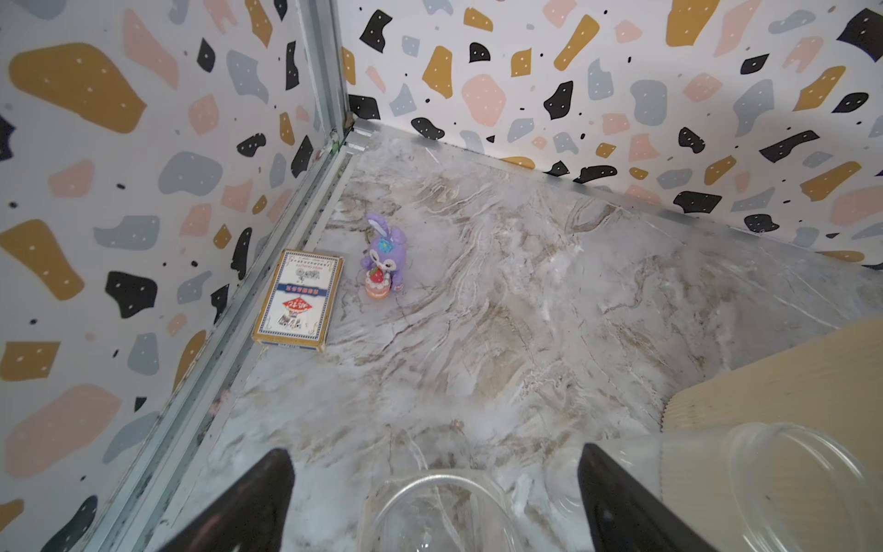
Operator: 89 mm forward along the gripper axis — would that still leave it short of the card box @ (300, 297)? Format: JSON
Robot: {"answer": true}
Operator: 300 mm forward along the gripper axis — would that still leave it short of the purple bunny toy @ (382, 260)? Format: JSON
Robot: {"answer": false}
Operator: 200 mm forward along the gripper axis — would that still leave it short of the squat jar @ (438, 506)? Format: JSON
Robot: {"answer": false}
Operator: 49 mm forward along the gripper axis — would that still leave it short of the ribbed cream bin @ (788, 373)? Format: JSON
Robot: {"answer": true}
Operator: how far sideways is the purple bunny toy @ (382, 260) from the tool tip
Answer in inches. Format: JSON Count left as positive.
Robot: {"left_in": 2.0}
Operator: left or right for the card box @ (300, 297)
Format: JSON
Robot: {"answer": "left"}
